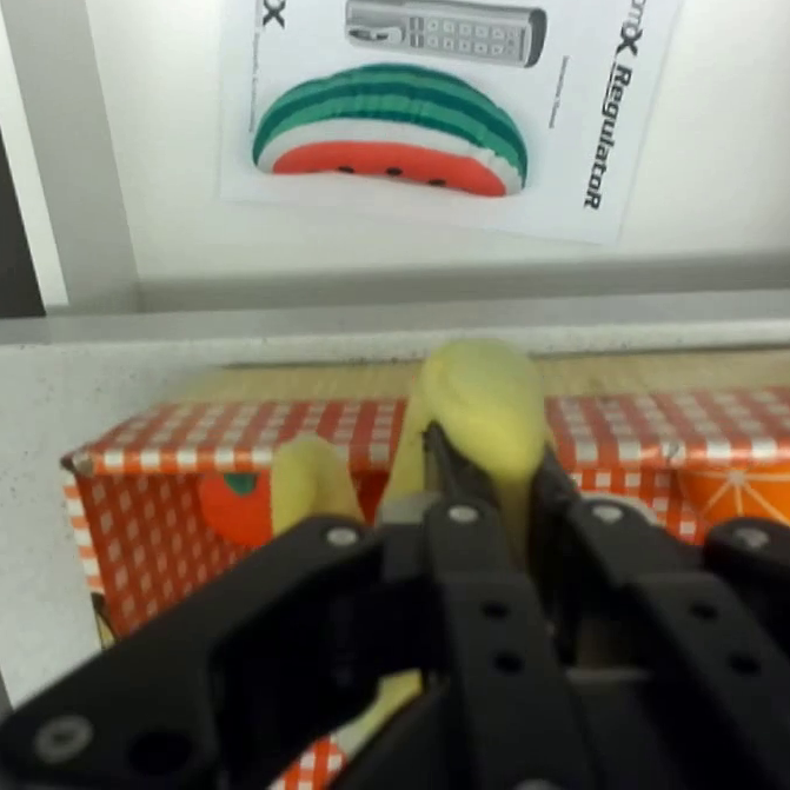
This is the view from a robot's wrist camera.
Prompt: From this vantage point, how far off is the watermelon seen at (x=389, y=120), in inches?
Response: 15.5 inches.

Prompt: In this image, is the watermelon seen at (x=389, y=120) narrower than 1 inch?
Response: Nope.

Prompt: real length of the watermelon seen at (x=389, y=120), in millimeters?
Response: 123 millimeters.

